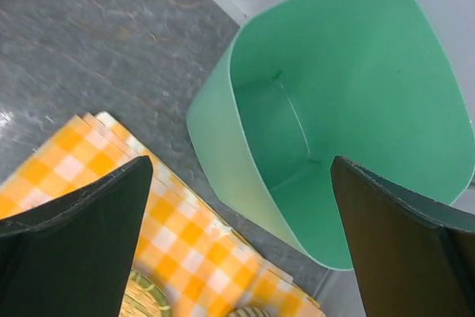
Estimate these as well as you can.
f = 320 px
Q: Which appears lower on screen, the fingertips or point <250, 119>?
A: The fingertips are lower in the photo.
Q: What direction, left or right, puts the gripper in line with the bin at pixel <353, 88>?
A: Hmm, right.
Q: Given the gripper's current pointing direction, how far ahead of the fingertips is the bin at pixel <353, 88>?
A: Still 19.5 centimeters.
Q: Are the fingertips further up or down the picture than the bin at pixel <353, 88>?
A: The fingertips are further down in the picture.
